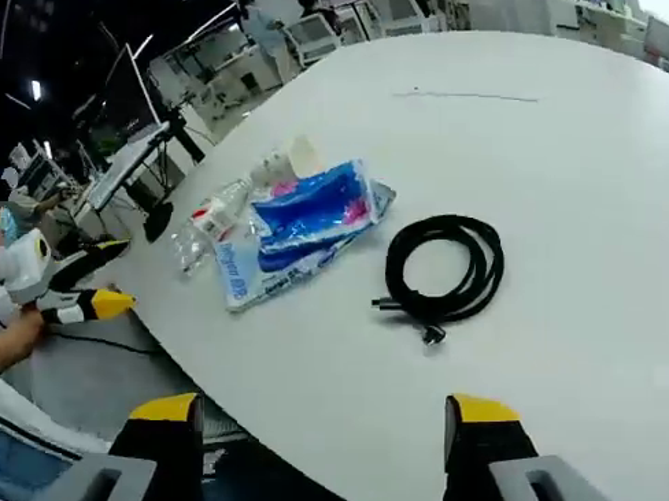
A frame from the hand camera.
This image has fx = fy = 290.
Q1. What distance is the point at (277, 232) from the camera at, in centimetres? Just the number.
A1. 32.1

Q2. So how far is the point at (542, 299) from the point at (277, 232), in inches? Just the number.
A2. 10.8

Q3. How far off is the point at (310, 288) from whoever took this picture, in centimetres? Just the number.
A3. 28.7

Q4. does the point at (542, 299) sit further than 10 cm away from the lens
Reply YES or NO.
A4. YES

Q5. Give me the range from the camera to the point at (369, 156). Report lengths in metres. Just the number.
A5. 0.392

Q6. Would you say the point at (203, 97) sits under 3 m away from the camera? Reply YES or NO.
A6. NO

